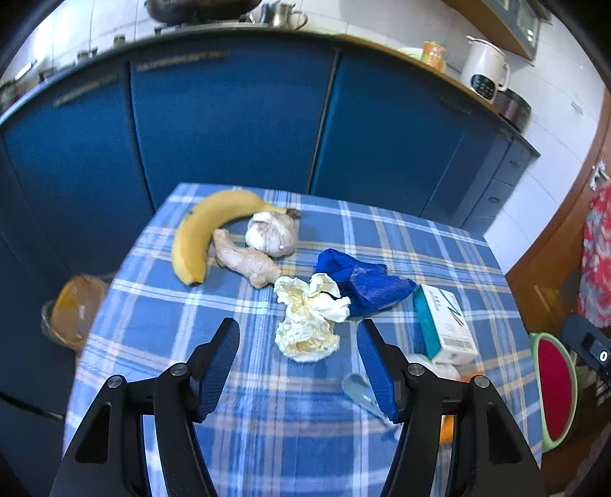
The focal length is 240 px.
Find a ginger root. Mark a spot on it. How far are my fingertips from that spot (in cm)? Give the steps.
Where the fingertips would meet: at (299, 322), depth: about 13.1 cm
Ginger root: at (247, 261), depth: about 21.6 cm
Ahead = object depth - fingertip depth = 21.6 - 13.1 = 8.5 cm
Right of the fingertips: about -4.9 cm
Down from the fingertips: about -3.5 cm
Total distance = sqrt(ahead^2 + right^2 + down^2) = sqrt(8.5^2 + (-4.9)^2 + (-3.5)^2) = 10.4 cm
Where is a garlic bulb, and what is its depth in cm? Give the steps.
Position in the image: (272, 232)
Opposite edges: (247, 230), (297, 238)
Apparent size = sqrt((297 - 247)^2 + (238 - 230)^2) = 51 px
Physical size: about 5.2 cm
Depth = focal length * physical size / apparent size = 240 * 5.2 / 51 = 24.5 cm
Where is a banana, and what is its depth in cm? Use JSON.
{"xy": [223, 206], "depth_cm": 24.9}
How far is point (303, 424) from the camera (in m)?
0.15
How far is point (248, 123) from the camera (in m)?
0.39
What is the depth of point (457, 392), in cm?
6.2
